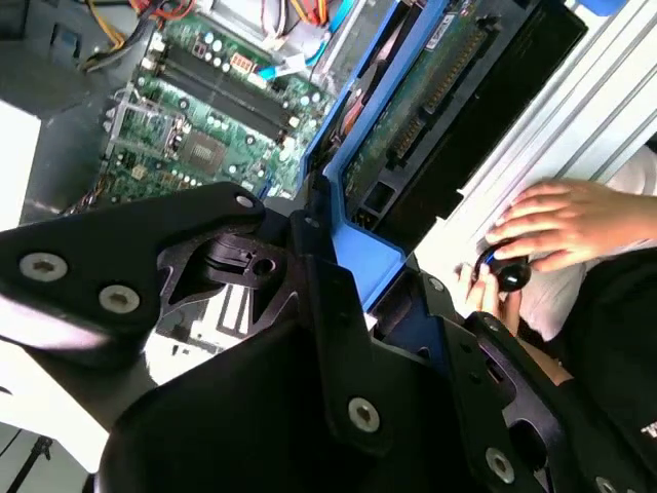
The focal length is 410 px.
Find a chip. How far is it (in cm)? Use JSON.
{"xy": [201, 151], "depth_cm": 43.3}
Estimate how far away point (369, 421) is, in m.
0.07
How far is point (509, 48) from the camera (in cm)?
11.1
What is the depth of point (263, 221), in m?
0.11
